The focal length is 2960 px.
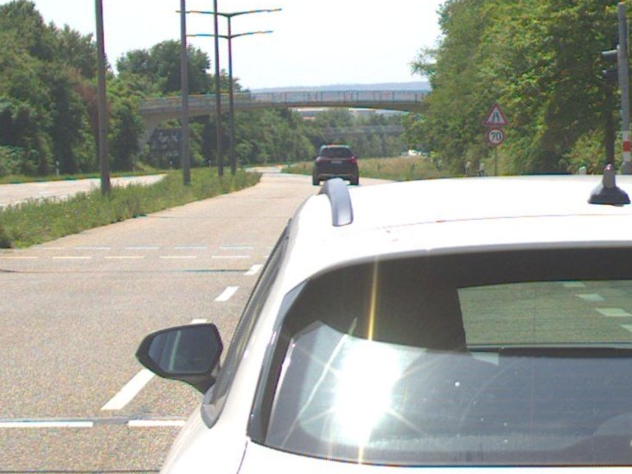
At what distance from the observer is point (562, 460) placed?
4.41 meters

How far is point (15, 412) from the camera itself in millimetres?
16919

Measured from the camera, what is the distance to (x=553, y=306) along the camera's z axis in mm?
4708

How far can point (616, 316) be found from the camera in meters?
4.73

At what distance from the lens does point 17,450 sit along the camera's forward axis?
48.7 feet

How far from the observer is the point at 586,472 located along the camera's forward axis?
14.4ft

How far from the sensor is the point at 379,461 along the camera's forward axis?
14.7 feet

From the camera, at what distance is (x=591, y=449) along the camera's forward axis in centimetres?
430
